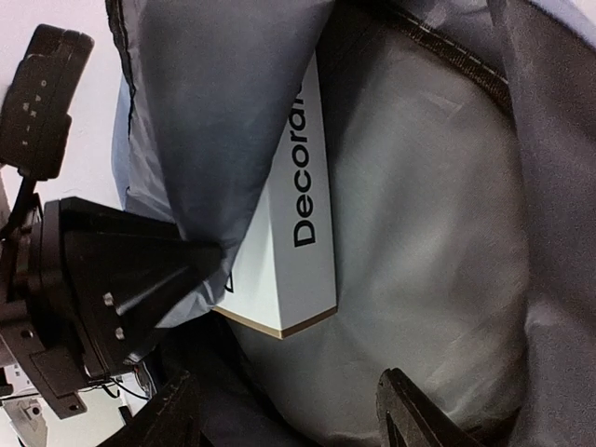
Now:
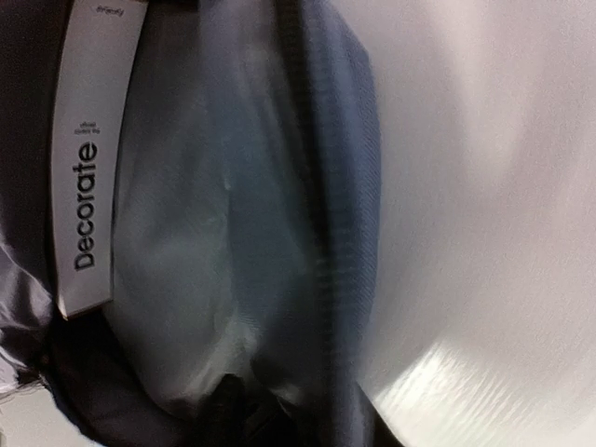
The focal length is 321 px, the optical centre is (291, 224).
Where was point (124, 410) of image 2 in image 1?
[250, 418]
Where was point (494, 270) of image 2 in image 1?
out of view
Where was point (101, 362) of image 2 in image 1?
[225, 367]
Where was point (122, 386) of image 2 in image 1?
[249, 393]
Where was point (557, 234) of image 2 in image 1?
out of view
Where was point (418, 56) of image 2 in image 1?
out of view
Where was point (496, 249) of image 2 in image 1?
out of view
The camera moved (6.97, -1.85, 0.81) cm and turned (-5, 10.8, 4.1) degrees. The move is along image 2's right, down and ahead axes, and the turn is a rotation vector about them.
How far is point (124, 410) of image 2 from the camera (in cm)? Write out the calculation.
Same point in image 1: (250, 418)
Lens distortion: too large to triangulate
Estimated depth ≈ 19.3 cm
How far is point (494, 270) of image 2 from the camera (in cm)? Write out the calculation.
Same point in image 1: out of view, so can't triangulate
Estimated depth ≈ 8.5 cm
